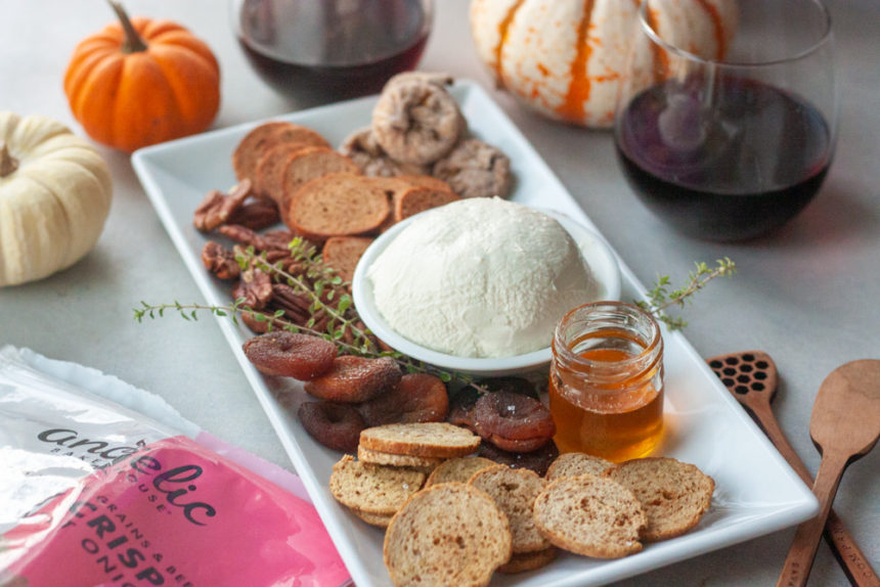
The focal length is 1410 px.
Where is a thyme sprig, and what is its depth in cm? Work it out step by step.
Location: (297, 328)
Edges: (140, 304), (484, 390)
Size in the image = sqrt((484 - 140)**2 + (390 - 304)**2) = 355 px
Real size ~ 15.1 cm
Depth = focal length * real size / size in the image = 1410 * 15.1 / 355 = 60.0 cm
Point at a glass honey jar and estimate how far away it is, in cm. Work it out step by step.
Location: (607, 381)
Edges: (607, 302), (609, 459)
Size in the image = sqrt((609 - 607)**2 + (459 - 302)**2) = 157 px
Real size ~ 6.2 cm
Depth = focal length * real size / size in the image = 1410 * 6.2 / 157 = 55.7 cm
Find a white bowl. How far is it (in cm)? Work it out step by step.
Location: (481, 364)
Edges: (364, 323), (618, 278)
Size in the image = sqrt((618 - 364)**2 + (323 - 278)**2) = 258 px
Real size ~ 11.0 cm
Depth = focal length * real size / size in the image = 1410 * 11.0 / 258 = 60.1 cm
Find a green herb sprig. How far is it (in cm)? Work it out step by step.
Location: (683, 292)
Edges: (649, 313), (732, 261)
Size in the image = sqrt((732 - 649)**2 + (313 - 261)**2) = 98 px
Real size ~ 4.2 cm
Depth = focal length * real size / size in the image = 1410 * 4.2 / 98 = 60.4 cm
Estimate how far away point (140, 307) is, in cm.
67.8
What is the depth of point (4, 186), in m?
0.656
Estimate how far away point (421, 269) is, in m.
0.600
